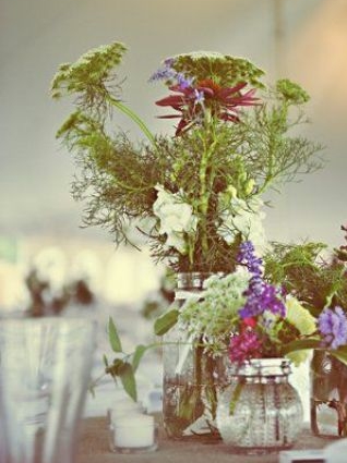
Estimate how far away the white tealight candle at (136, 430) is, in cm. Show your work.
Opposite edges: (112, 432), (155, 432)
Actual size ≈ 5.1 cm
Size in the image = 155 − 112 = 43 px
Focal length ≈ 970 px
Distance from the camera = focal length × actual size ÷ size in the image = 970 × 5.1 ÷ 43 = 115.0 cm
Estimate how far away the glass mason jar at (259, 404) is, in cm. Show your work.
Opposite edges: (258, 359), (258, 451)
Actual size ≈ 10.3 cm
Size in the image = 451 − 359 = 92 px
Distance from the camera = focal length × actual size ÷ size in the image = 970 × 10.3 ÷ 92 = 108.6 cm
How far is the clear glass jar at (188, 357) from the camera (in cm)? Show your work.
Opposite edges: (193, 272), (192, 437)
Actual size ≈ 20.7 cm
Size in the image = √((193 − 192)² + (437 − 272)²) = 165 px
Distance from the camera = focal length × actual size ÷ size in the image = 970 × 20.7 ÷ 165 = 121.7 cm
